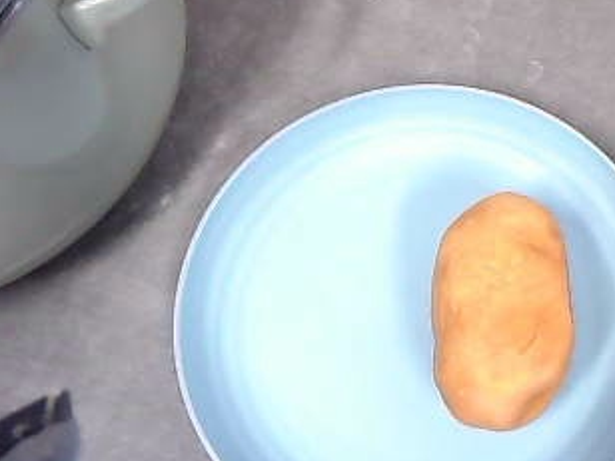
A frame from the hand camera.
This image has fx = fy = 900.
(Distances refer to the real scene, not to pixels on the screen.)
As the crow flies, the spot at (x=84, y=384) to the spot at (x=602, y=300) is 224 millimetres.
Of the spot at (x=602, y=300) and the spot at (x=180, y=98), nearest the camera position is the spot at (x=602, y=300).
The distance from the camera to the spot at (x=110, y=112) comes out to 370 millimetres.
